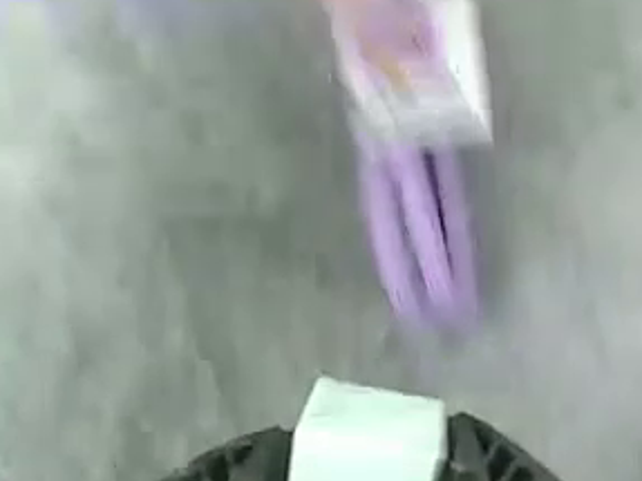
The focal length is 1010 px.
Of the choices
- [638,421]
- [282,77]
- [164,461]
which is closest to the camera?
[638,421]

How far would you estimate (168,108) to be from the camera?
28.2 cm

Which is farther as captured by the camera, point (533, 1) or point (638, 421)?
point (533, 1)

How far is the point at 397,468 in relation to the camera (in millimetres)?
120

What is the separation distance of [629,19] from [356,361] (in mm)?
111

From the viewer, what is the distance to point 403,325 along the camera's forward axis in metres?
0.239

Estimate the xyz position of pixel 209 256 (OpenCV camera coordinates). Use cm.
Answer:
(-2.8, 0.4, 26.2)

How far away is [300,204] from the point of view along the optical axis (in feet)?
0.852

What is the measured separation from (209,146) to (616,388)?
124mm

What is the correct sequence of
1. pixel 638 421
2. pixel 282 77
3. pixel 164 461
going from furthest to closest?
pixel 282 77, pixel 164 461, pixel 638 421

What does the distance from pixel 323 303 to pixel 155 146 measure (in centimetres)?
6.8

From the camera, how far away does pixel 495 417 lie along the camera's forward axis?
0.224m

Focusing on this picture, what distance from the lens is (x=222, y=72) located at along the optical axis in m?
0.282

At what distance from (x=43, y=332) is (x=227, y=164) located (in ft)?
0.209

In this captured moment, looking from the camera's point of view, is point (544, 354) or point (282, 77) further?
point (282, 77)

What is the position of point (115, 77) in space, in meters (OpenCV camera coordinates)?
(-0.057, -0.045, 0.291)

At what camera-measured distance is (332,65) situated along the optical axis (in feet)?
0.896

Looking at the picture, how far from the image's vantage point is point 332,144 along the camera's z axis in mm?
264

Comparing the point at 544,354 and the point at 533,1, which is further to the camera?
the point at 533,1

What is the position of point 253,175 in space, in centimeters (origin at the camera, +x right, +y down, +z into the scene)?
(-1.7, -1.7, 26.7)

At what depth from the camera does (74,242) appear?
10.82 inches

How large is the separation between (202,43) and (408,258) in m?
0.092
